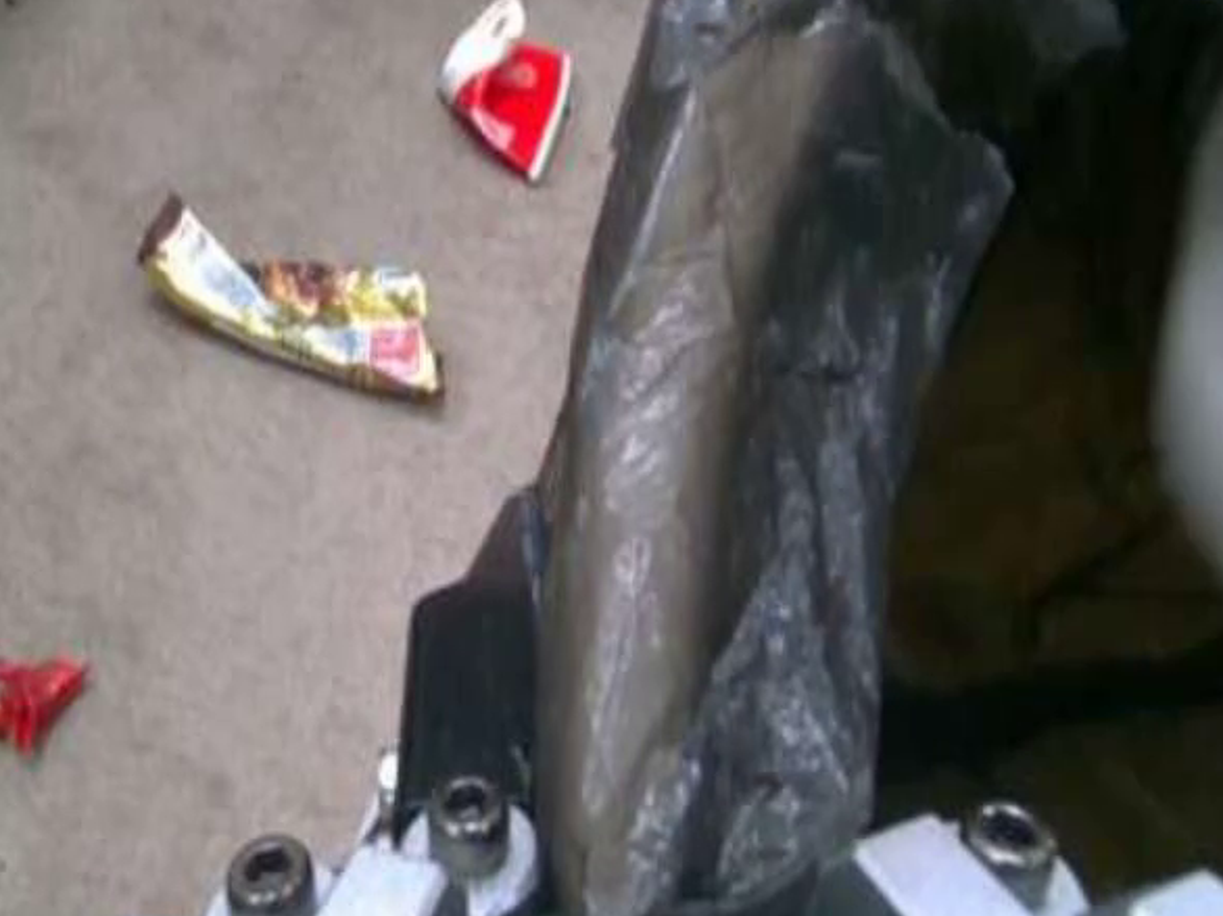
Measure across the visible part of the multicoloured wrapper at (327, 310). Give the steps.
True size ≈ 18.9 cm
Edge pixels: (140, 250), (430, 344)
Size in pixels = √((430 − 140)² + (344 − 250)²) = 305 px
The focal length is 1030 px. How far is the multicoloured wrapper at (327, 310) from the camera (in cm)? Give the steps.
Distance from the camera = focal length × true size / size in pixels = 1030 × 18.9 / 305 = 63.8 cm
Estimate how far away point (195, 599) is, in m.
0.532
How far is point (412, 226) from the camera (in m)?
0.752
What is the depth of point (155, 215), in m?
0.701
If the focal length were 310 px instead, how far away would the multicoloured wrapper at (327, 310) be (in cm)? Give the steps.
Distance from the camera = focal length × true size / size in pixels = 310 × 18.9 / 305 = 19.2 cm
